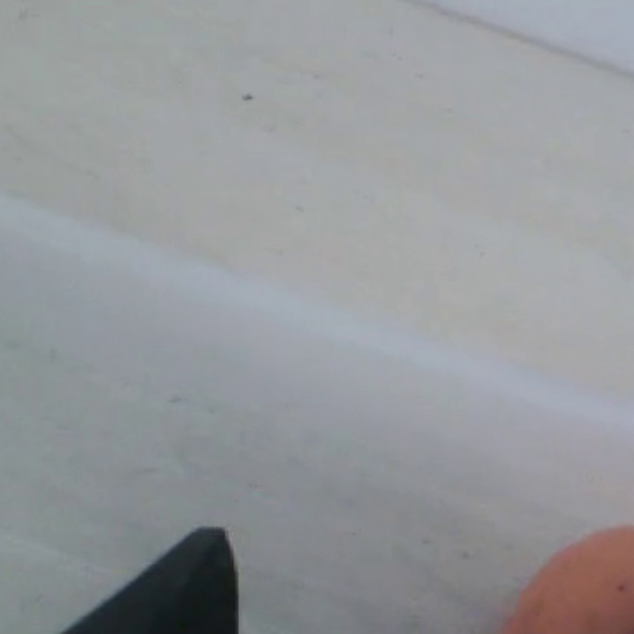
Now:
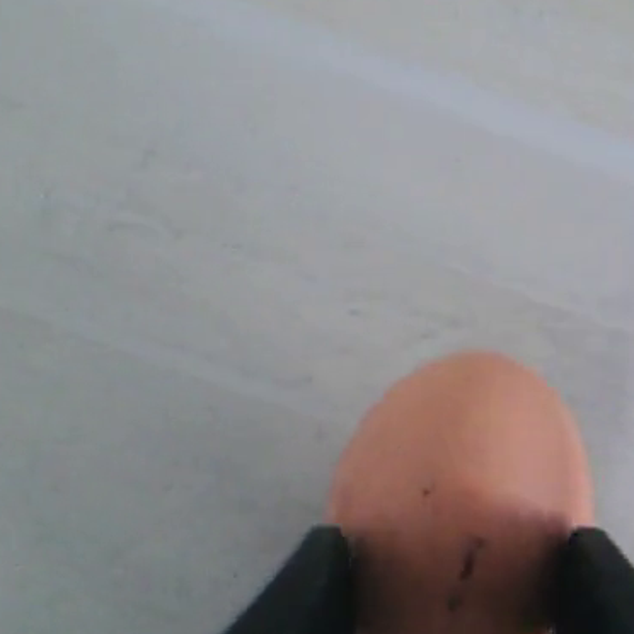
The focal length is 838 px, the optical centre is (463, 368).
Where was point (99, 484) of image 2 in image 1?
out of view
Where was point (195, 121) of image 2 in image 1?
[322, 357]
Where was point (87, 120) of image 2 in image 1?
[225, 351]
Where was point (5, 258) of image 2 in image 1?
[138, 477]
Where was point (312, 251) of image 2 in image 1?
[424, 484]
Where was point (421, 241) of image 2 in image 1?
[527, 479]
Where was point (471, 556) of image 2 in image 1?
on the gripper
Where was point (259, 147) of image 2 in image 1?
[380, 383]
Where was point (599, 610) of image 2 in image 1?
on the gripper
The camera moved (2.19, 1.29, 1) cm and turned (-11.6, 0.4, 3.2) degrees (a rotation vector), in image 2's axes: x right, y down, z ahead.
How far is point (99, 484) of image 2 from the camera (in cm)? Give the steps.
Match in image 1: out of view, so can't triangulate
Depth ~ 16.2 cm
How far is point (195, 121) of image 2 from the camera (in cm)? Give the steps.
Match in image 1: (322, 357)
Lens distortion: small
Without the rotation = (322, 357) rotated by (11.6, -0.4, -3.2) degrees = (307, 193)
Shift in x = 307 - 195 = 112 px
Pixels from centre = 307 - 463 = -156 px
Depth = (focal length * move right - pixels from centre * move ahead) / shift = (838 * 2.19 - (-156) * 1) / 112 = (1835.22 - (-156)) / 112 = 1991.22 / 112 = 17.8 cm
